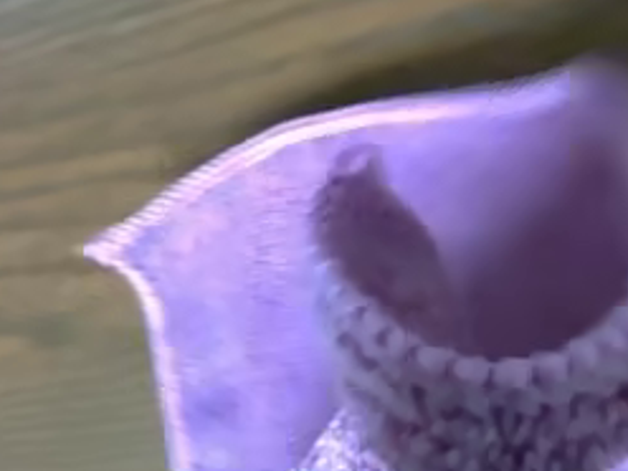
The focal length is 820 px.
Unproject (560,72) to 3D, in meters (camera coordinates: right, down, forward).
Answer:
(0.057, -0.038, 0.181)

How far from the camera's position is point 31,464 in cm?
28.3

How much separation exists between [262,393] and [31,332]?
0.295 feet

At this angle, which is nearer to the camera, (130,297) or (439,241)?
(439,241)

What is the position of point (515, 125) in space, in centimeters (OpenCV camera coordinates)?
(4.7, -2.5, 18.5)

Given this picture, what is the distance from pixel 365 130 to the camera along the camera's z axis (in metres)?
0.206

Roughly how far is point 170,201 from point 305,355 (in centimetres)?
6.1

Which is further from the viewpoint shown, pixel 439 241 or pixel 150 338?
pixel 150 338

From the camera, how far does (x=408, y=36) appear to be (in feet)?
0.661

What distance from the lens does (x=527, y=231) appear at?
0.183 metres

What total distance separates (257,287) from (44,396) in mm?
91

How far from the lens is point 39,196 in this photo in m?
0.274

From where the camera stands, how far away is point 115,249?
0.845ft

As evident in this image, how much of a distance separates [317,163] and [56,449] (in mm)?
131

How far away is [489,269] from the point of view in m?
0.188

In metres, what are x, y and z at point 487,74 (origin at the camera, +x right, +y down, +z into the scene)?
(0.042, -0.038, 0.191)

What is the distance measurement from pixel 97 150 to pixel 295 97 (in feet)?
0.232

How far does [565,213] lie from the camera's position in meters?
0.178

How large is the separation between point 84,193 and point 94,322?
39 mm

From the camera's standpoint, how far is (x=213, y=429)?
9.34 inches
